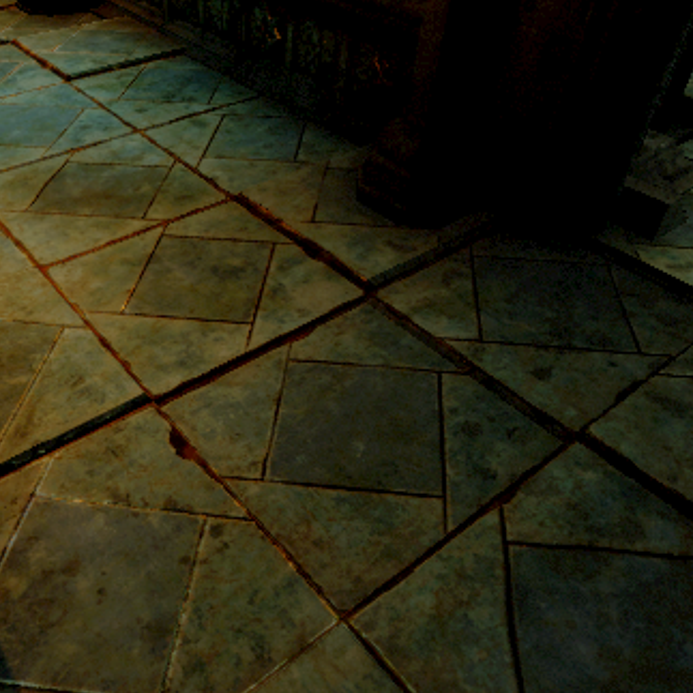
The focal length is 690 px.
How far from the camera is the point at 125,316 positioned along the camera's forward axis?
98.6 inches

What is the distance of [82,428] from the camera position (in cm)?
206

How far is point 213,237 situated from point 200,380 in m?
0.88

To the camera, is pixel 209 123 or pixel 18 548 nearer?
pixel 18 548

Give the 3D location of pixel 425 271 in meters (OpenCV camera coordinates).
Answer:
(0.30, -0.32, 2.94)

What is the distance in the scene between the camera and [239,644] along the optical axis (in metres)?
1.68

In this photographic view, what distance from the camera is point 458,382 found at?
2505mm

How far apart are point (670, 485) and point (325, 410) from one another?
1.02 m

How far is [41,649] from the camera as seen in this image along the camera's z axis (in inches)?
62.6

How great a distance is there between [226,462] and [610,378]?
53.8 inches

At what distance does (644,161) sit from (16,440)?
3.01 metres

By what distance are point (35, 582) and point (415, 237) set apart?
2044 mm

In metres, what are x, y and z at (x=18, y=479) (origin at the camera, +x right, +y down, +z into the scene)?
(-0.98, 0.40, 1.92)

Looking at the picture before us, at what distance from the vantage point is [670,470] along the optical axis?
225cm

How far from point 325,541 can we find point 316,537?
3 cm

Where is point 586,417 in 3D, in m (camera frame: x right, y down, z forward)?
(0.75, 0.22, 2.42)

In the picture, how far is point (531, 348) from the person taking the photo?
2.65m

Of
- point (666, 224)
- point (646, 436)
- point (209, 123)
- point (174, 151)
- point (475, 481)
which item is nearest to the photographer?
point (475, 481)

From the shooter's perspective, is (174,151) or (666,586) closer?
(666,586)

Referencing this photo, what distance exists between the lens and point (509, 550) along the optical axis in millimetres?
2001

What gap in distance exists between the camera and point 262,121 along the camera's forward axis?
3.89 meters

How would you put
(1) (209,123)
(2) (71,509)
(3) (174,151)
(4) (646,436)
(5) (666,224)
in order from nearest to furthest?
(2) (71,509)
(4) (646,436)
(5) (666,224)
(3) (174,151)
(1) (209,123)

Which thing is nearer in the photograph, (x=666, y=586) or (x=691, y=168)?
(x=666, y=586)
